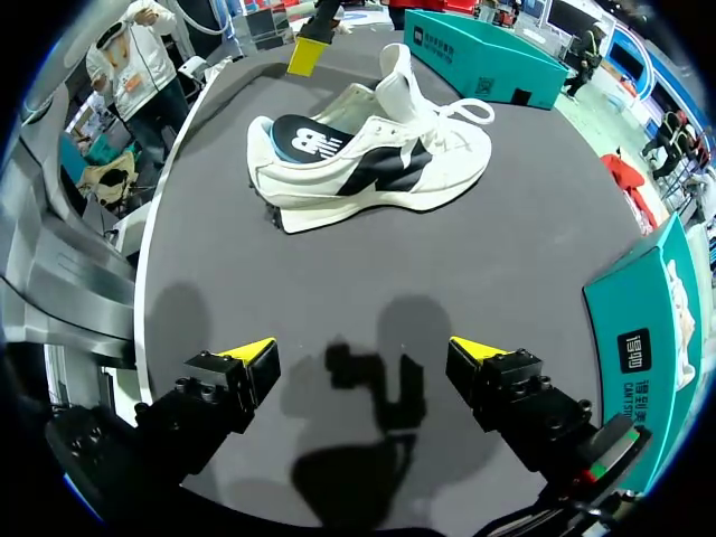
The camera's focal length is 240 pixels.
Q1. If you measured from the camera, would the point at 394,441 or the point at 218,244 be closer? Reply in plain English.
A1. The point at 394,441.

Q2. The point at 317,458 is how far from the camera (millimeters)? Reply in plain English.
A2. Roughly 169 millimetres from the viewpoint.

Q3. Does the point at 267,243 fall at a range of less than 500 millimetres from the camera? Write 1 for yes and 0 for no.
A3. 1

